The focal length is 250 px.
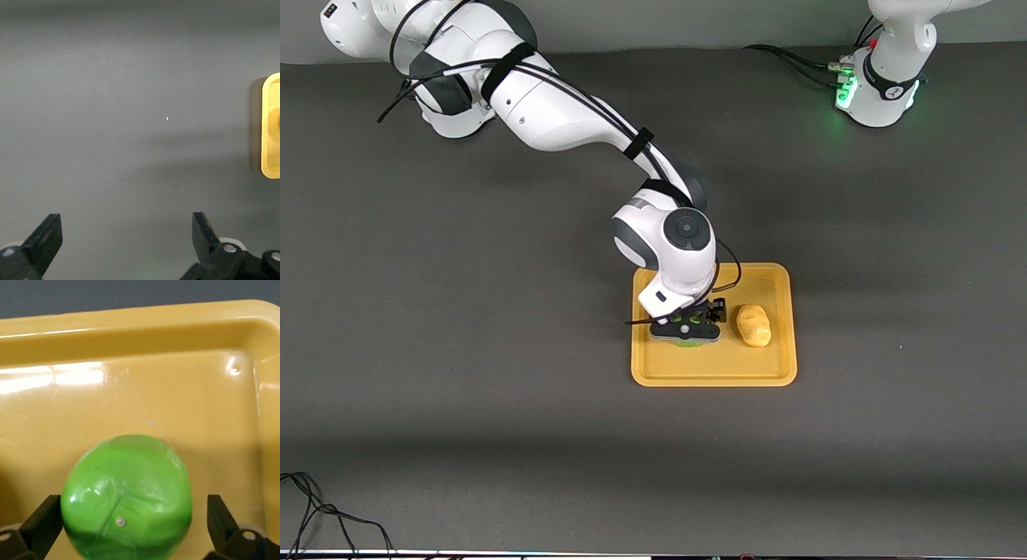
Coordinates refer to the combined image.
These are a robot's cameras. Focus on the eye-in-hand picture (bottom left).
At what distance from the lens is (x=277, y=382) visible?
164 mm

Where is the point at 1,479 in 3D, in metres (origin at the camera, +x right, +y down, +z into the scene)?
(-0.107, 0.045, 0.192)

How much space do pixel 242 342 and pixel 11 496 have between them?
0.206m

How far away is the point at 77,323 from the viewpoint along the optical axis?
156 millimetres

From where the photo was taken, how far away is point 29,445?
0.625 ft

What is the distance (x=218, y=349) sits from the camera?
181 mm

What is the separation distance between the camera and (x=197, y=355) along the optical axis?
0.602ft

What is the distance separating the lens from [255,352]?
0.573 ft

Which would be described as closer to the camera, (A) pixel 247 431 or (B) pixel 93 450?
(B) pixel 93 450

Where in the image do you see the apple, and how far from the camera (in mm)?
(126, 500), 120 mm

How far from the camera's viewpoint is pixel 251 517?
18.4cm

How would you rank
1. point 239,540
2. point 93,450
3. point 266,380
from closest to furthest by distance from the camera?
point 239,540, point 93,450, point 266,380

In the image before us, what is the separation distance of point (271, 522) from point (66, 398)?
178mm

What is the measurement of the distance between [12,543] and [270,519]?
0.552 ft

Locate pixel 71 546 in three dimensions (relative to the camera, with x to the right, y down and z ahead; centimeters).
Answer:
(-5.3, 9.7, 19.1)

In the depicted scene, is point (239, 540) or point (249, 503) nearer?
point (239, 540)

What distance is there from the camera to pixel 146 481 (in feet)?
0.402

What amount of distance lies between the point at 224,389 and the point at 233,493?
7.9 cm
